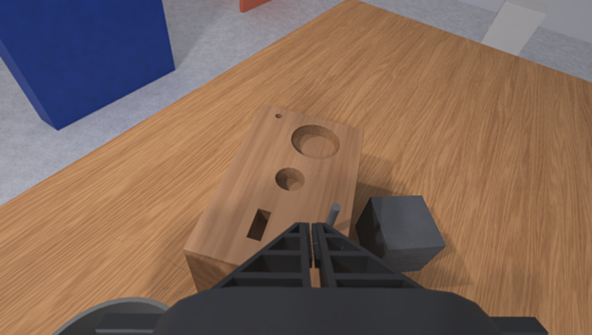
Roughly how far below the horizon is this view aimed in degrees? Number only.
48
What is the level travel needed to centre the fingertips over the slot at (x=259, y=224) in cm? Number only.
3.7
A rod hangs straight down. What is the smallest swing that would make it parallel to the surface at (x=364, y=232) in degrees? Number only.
0
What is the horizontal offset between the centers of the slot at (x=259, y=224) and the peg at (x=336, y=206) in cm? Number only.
4.3
